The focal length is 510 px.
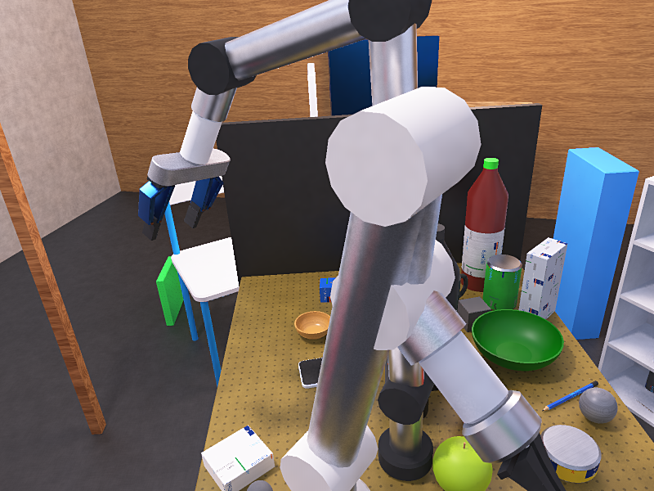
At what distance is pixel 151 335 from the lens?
8.024ft

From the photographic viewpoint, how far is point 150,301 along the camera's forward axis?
2709 mm

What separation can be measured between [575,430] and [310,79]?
186.5 cm

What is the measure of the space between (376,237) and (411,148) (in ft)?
0.31

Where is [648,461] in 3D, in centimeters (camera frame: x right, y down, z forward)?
(49.0, 33.0, 77.5)

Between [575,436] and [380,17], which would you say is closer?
[380,17]

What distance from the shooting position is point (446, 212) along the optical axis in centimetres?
126.3

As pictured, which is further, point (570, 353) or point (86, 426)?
point (86, 426)

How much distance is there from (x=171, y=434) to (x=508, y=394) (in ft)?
5.59

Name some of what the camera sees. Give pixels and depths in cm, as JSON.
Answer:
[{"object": "pencil", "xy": [571, 395], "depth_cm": 89.2}, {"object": "cube", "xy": [472, 310], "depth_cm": 105.8}, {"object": "box", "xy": [238, 460], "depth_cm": 78.0}, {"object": "bowl", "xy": [312, 324], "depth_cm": 111.9}]

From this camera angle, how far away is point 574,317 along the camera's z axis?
2195 millimetres

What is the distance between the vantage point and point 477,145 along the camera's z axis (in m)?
0.41

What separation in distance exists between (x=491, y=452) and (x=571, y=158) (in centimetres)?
197.9

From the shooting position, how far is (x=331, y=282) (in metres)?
1.20

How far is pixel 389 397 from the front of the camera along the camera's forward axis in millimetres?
708

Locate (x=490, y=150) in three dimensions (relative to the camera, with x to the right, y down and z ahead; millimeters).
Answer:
(383, -223, 1193)

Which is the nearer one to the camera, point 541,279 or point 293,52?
point 293,52

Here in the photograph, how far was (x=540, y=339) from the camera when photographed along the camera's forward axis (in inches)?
40.06
